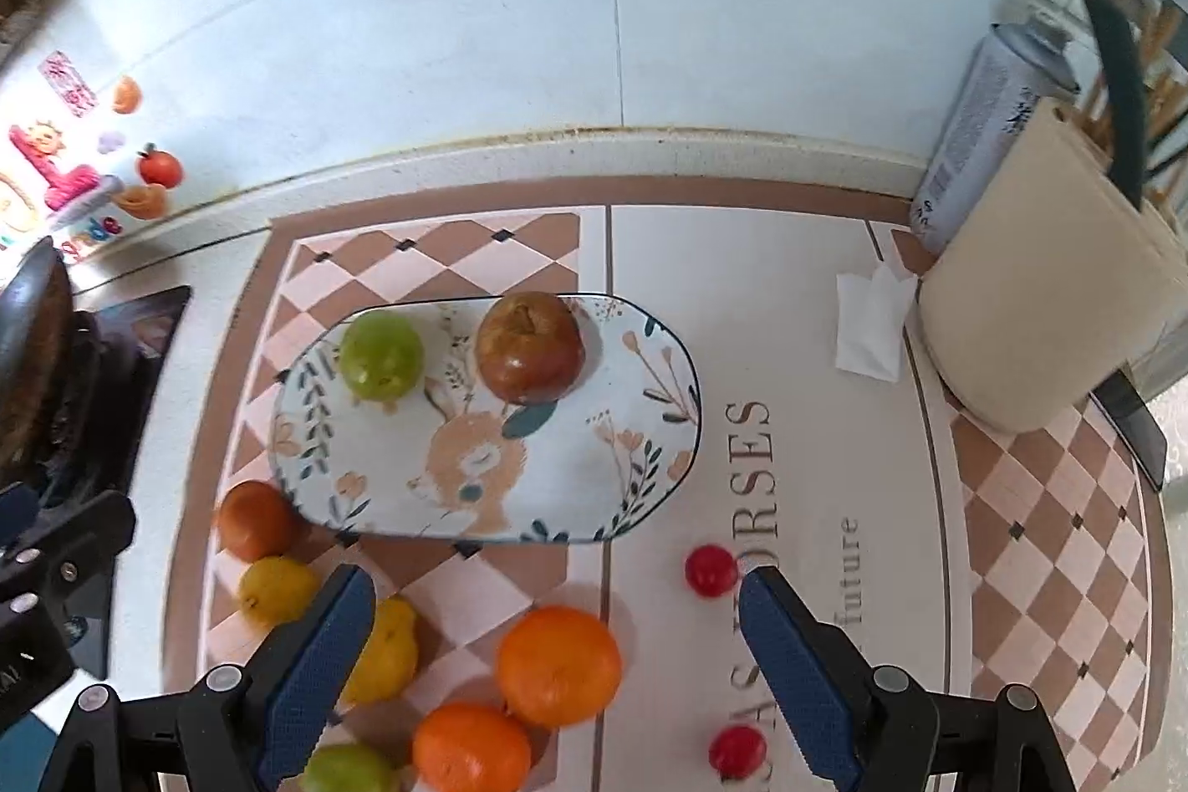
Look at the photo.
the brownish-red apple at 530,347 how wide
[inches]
roughly 2.3 inches
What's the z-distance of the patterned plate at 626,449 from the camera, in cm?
Roughly 30.1 centimetres from the viewpoint.
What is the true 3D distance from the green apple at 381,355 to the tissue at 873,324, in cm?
Roughly 32.5 centimetres.
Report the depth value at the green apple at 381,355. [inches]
11.5 inches or so.
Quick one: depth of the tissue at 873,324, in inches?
Around 12.0 inches.
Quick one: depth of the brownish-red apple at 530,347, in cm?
It's about 27.4 centimetres away.
